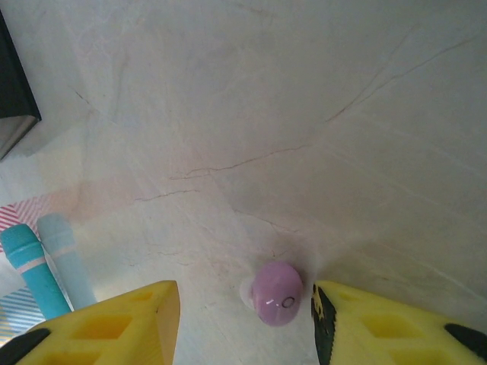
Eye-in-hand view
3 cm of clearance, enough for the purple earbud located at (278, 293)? Yes.
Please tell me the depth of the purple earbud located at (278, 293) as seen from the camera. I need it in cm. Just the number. 9.2
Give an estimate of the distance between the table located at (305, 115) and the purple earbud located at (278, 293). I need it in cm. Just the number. 5.4
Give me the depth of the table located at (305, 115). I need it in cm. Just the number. 7.9
